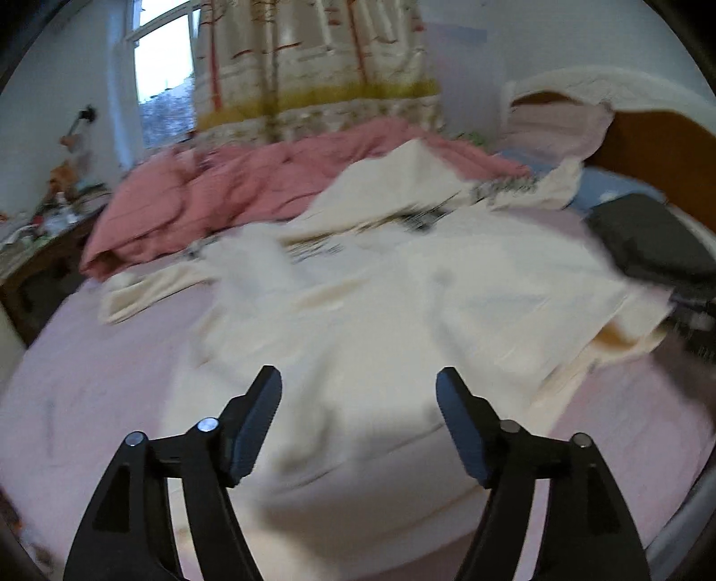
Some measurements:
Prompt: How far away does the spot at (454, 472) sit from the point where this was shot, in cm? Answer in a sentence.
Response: Looking through the camera, the spot at (454, 472) is about 14.6 centimetres away.

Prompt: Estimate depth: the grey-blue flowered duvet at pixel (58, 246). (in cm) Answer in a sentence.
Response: The camera can't see the grey-blue flowered duvet from here.

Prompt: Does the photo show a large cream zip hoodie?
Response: yes

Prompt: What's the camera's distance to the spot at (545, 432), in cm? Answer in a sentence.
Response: The spot at (545, 432) lies at roughly 15.0 centimetres from the camera.

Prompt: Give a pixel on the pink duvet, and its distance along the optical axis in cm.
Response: (246, 197), 65.8 centimetres

